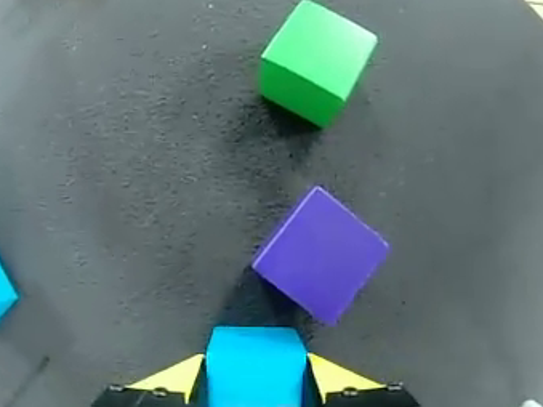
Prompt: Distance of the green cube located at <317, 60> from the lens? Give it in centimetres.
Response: Somewhere near 9.5 centimetres.

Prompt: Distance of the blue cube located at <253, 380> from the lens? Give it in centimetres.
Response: Somewhere near 9.5 centimetres.

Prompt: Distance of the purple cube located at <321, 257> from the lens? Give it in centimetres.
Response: Somewhere near 9.4 centimetres.

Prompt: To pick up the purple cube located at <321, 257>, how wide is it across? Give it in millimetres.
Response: Roughly 30 millimetres.

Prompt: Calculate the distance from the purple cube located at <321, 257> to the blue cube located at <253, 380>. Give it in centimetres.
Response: roughly 4.2 centimetres

